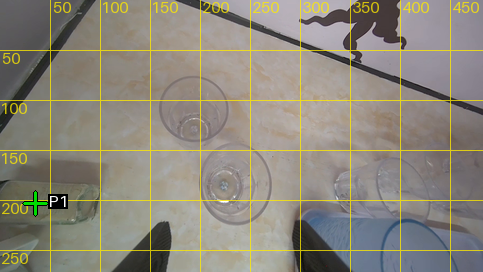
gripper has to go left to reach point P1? Yes.
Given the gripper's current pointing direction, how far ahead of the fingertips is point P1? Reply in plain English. About 8.4 cm along the axis.
